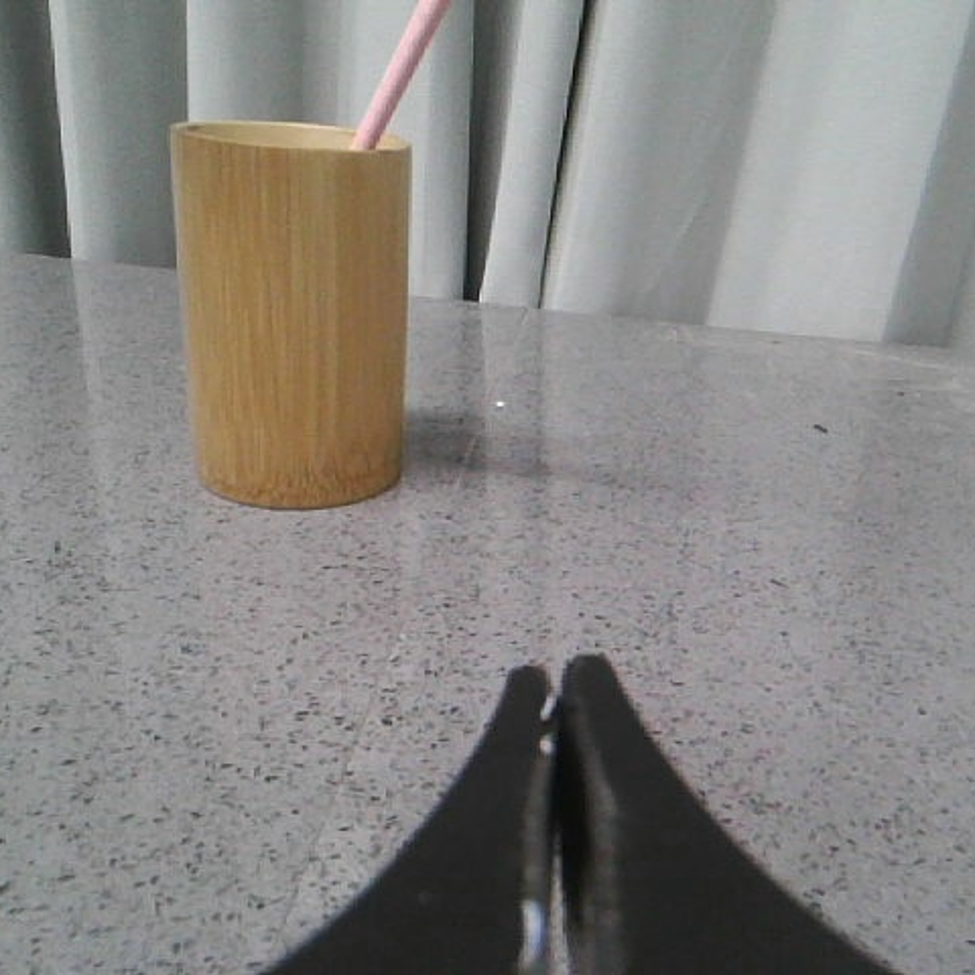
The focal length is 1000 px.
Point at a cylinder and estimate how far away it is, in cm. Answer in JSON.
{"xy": [293, 315], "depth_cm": 33.4}
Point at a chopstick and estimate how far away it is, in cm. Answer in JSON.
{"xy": [403, 74], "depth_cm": 31.6}
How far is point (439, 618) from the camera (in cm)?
30.7
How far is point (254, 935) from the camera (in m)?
0.196
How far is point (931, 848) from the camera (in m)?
0.234
